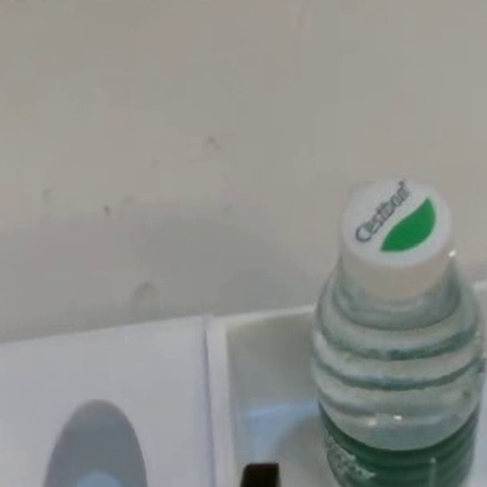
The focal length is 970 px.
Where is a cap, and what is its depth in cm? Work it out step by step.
Position in the image: (398, 225)
Endpoints: (397, 181), (397, 298)
Apparent span = 298 − 181 = 117 px
Physical span ≈ 3.3 cm
Depth = focal length × physical span / apparent span = 970 × 3.3 / 117 = 27.4 cm
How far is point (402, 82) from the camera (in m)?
0.57
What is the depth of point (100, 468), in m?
0.41
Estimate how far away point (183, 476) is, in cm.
35.4
